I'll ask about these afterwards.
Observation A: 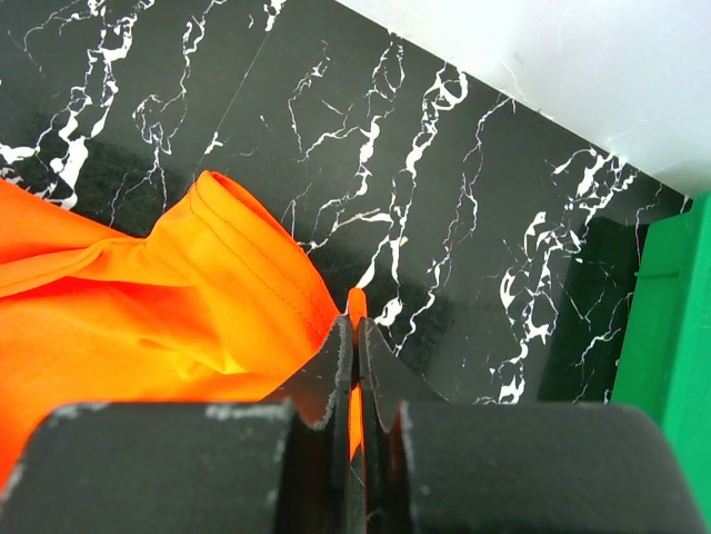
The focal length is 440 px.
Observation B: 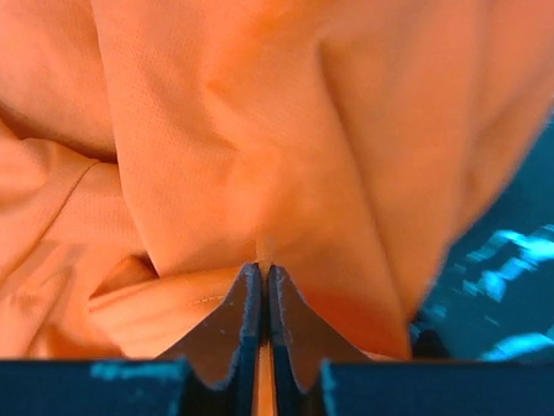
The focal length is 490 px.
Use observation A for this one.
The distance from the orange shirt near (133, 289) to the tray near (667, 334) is 13.1 inches.
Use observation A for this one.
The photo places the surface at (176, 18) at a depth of 11.0 inches.
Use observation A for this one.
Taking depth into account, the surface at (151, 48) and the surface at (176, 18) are 1.0 inches apart.
